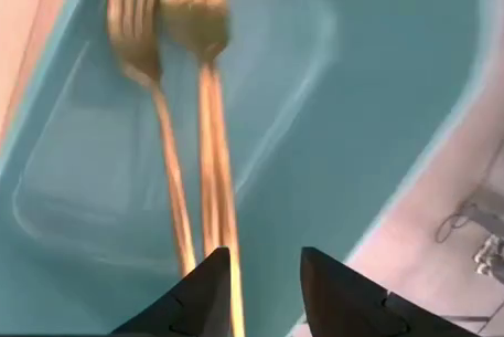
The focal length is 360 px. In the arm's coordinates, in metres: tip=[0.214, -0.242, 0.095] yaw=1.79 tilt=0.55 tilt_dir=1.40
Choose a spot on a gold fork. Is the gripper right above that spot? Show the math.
Gold fork: at (130, 23)
Spot straight below the gripper: (168, 151)
Offset right in the image ≈ -0.010 m
Offset up in the image ≈ 0.057 m
Image right, in the arm's axes = (cos(yaw), sin(yaw)) = (cos(1.79), sin(1.79)) = (-0.217, 0.976)
Image up, in the arm's axes = (-sin(yaw), cos(yaw)) = (-0.976, -0.217)
Move = offset right · image right + offset up · image up = -0.010 · (-0.217, 0.976) + 0.057 · (-0.976, -0.217) = (-0.053, -0.022) m
New position = tip + move = (0.214, -0.242) + (-0.053, -0.022) = (0.161, -0.264) m
Distance to move = √((-0.053)² + (-0.022)²) = 0.057 m
Lined up (within 0.02 m)? 0.057 ≥ 0.02, so no
